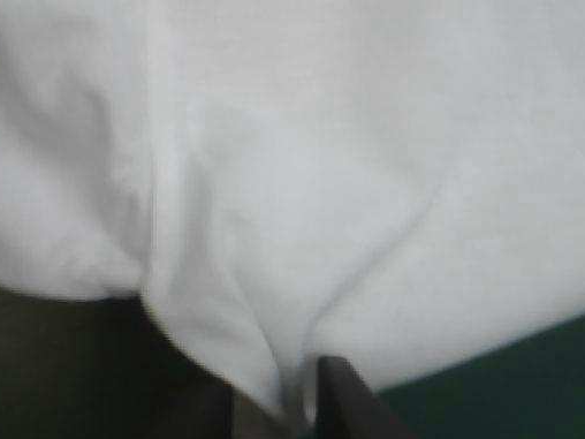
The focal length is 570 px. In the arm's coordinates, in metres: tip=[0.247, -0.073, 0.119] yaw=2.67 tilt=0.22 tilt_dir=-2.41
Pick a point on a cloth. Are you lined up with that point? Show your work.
Cloth: at (377, 183)
Where the gripper would land: (277, 379)
Offset right in the image ~ 0.028 m
Offset up in the image ~ 0.042 m
Image right, in the arm's axes = (cos(yaw), sin(yaw)) = (cos(2.67), sin(2.67)) = (-0.891, 0.454)
Image up, in the arm's axes = (-sin(yaw), cos(yaw)) = (-0.454, -0.891)
Move = offset right * image right + offset up * image up = 0.028 * (-0.891, 0.454) + 0.042 * (-0.454, -0.891) = (-0.044, -0.025) m
Target = tip + move = (0.247, -0.073) + (-0.044, -0.025) = (0.203, -0.098) m
Length of the move = sqrt((-0.044)**2 + (-0.025)**2) = 0.051 m
Lined up (within 0.02 m)? 0.051 >= 0.02, so no
